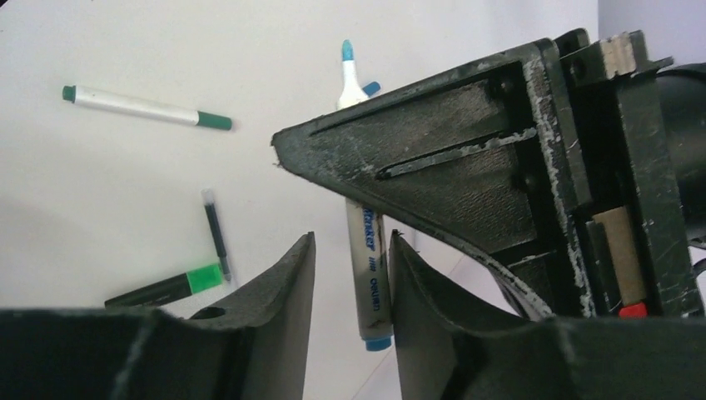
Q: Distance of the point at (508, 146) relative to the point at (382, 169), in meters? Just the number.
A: 0.041
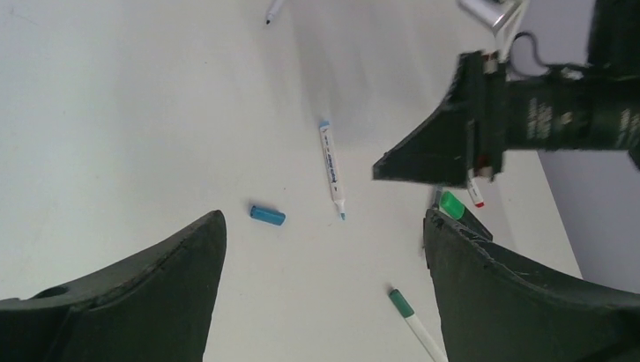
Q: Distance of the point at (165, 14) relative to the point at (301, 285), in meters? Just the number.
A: 0.289
